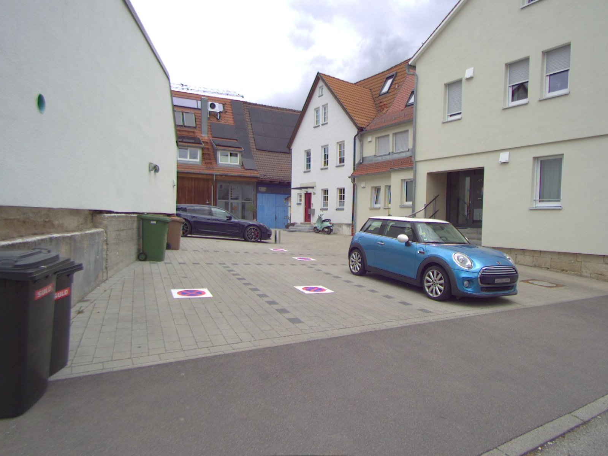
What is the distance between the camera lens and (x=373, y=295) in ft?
21.5

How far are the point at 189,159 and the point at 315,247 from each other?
64.6 feet

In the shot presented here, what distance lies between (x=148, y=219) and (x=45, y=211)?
3838 millimetres

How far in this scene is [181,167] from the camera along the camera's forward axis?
29.4m

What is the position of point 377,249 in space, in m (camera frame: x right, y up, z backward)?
(1.59, -0.44, -8.09)

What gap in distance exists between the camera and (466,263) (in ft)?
21.1

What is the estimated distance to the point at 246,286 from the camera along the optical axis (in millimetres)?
6609

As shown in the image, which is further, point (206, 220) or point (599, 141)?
point (206, 220)

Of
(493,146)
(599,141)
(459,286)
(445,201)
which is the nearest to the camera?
(459,286)

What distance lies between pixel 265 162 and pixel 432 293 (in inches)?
1145

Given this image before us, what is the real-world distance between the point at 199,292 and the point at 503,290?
5.20 m

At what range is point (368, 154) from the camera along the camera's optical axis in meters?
20.7

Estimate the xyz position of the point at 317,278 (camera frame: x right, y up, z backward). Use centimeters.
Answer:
(29, -102, -787)

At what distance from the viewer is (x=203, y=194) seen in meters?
31.1

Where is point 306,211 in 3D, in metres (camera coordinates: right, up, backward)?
(0.17, 1.07, -25.87)

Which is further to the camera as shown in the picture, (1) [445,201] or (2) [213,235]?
(2) [213,235]

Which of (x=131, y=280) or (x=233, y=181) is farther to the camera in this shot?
(x=233, y=181)

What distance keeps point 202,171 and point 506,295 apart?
26635 mm

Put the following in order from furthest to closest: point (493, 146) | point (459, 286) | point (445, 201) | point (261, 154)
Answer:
point (261, 154)
point (445, 201)
point (493, 146)
point (459, 286)

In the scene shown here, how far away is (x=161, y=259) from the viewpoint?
8736mm

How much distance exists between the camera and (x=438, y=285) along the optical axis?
652 cm

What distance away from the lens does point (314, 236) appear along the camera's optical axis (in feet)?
64.5

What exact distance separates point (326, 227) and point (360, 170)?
4062mm
